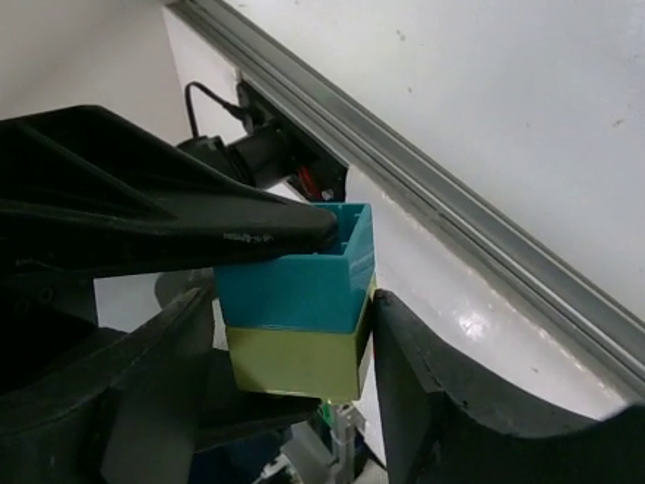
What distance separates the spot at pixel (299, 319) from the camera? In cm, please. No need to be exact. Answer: 13 centimetres
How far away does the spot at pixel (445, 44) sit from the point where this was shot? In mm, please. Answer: 364 millimetres
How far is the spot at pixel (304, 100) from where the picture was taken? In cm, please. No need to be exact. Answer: 57 centimetres
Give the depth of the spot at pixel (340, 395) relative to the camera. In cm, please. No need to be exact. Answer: 14 centimetres
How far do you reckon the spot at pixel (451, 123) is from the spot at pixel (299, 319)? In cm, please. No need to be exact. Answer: 30 centimetres
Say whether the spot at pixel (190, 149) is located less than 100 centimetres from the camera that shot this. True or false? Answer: True
